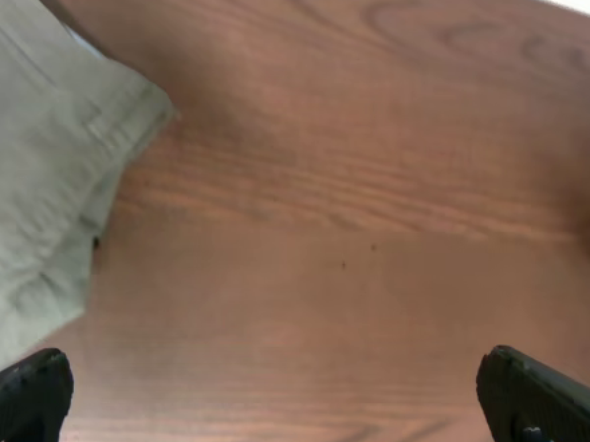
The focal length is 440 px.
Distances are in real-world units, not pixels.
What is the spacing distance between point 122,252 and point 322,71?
0.269 meters

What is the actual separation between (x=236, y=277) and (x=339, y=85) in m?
0.231

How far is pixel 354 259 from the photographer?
1.384ft

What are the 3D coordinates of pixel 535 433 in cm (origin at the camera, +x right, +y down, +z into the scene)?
(4.5, 4.0, 8.4)

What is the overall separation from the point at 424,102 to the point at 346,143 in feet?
0.396

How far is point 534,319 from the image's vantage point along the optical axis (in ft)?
1.612

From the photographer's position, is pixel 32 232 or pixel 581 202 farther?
pixel 581 202

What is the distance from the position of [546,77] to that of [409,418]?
475mm

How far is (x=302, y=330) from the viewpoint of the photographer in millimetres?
387

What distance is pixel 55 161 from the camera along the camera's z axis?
231mm

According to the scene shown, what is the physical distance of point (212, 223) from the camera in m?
0.376

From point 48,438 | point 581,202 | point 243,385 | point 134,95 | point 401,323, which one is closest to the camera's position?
point 48,438

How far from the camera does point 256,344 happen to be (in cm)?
36.9

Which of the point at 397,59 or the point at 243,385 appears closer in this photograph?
the point at 243,385

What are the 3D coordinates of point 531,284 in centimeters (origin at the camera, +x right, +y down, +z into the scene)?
(26.6, 7.2, 50.1)

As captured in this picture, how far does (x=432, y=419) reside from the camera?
0.418 meters

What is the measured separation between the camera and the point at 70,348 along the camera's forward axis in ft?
1.035

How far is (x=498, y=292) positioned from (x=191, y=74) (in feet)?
1.279

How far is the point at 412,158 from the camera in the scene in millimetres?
474

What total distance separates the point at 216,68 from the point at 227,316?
22.9 centimetres

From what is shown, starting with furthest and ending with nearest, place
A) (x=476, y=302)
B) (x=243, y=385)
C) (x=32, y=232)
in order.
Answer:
(x=476, y=302), (x=243, y=385), (x=32, y=232)

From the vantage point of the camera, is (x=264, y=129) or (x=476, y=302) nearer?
(x=264, y=129)

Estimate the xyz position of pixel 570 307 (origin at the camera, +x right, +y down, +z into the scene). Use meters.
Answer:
(0.319, 0.100, 0.516)
